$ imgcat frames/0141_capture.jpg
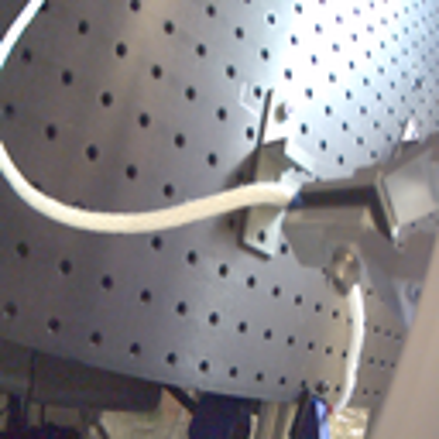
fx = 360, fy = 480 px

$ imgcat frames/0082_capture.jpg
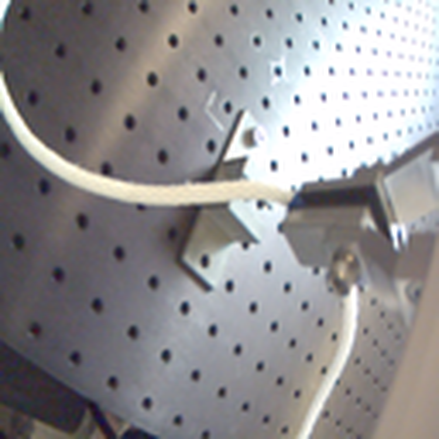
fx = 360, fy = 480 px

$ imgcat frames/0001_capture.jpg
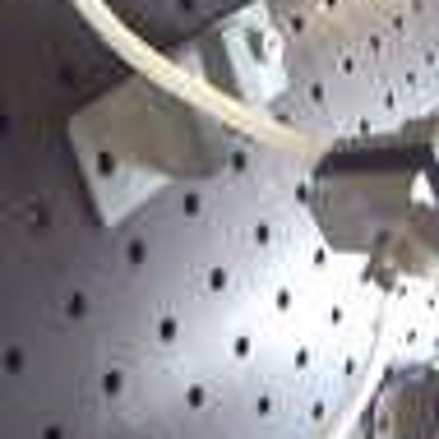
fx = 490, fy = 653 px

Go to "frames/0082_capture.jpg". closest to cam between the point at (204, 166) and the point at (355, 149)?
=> point at (204, 166)
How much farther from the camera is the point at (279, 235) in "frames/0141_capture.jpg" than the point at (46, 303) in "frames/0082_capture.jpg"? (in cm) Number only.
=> 9.7
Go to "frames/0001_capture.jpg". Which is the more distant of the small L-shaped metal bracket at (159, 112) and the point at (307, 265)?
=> point at (307, 265)
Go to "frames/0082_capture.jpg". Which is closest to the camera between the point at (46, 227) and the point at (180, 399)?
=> point at (46, 227)
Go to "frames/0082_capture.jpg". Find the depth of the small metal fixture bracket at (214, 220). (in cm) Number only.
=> 22.1
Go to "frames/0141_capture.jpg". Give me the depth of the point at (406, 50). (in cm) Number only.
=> 38.0
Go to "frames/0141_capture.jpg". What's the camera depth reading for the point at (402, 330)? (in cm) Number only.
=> 37.0
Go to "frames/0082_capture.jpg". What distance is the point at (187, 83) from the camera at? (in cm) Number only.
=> 21.3
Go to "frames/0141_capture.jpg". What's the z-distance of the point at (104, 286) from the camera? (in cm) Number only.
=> 21.1
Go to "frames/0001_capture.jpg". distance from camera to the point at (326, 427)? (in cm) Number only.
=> 22.1
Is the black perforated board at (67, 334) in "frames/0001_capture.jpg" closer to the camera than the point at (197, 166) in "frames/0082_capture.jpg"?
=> yes
